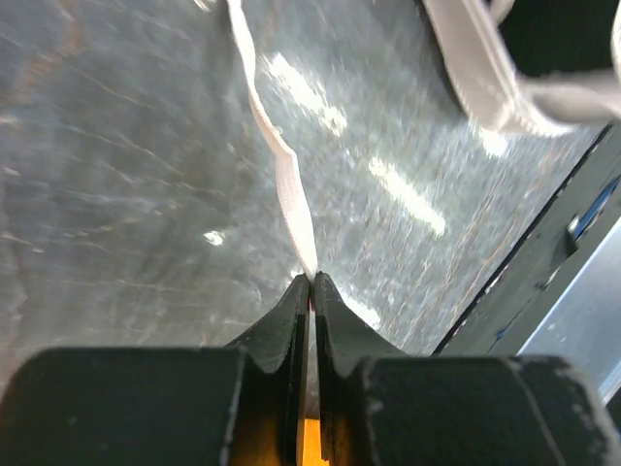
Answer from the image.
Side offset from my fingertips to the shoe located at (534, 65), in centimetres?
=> 8.7 cm to the right
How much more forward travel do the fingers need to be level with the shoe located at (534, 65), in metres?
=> 0.064 m
